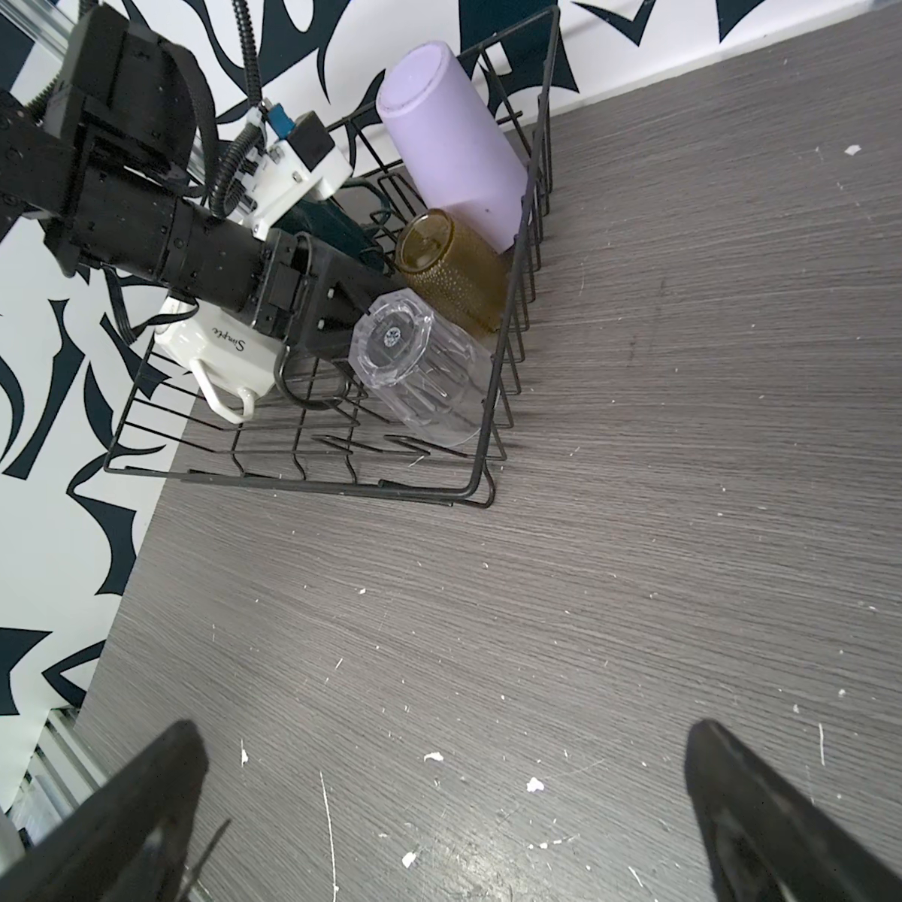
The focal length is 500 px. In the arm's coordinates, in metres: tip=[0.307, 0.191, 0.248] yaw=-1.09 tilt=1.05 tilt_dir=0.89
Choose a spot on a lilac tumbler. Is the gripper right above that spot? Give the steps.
Lilac tumbler: pixel (466, 171)
Going straight down, the gripper lands at: (714, 730)
Gap right in the image: about -0.075 m
Gap up in the image: about 0.335 m
Image right, in the arm's axes = (cos(yaw), sin(yaw)) = (cos(-1.09), sin(-1.09)) = (0.462, -0.887)
Image up, in the arm's axes = (-sin(yaw), cos(yaw)) = (0.887, 0.462)
Move = gap right * image right + gap up * image up = -0.075 * (0.462, -0.887) + 0.335 * (0.887, 0.462) = (0.262, 0.221) m
Goal = tip + move = (0.307, 0.191) + (0.262, 0.221) = (0.569, 0.412) m
Length of the move = sqrt(0.262^2 + 0.221^2) = 0.343 m
Lined up (within 0.02 m)? 0.343 >= 0.02, so no
